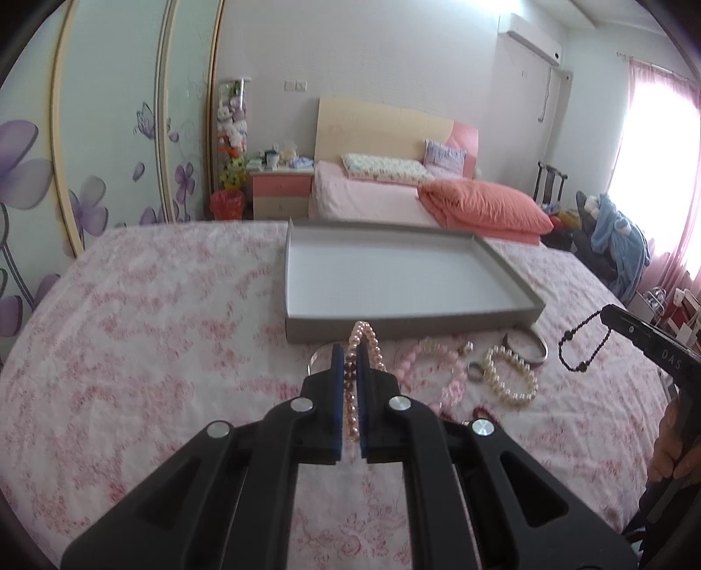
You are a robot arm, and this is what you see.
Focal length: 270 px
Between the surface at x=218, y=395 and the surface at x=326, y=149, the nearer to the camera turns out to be the surface at x=218, y=395.
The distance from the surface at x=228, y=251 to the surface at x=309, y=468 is 30.4 centimeters.
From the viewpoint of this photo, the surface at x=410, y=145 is 203.7 centimeters away.
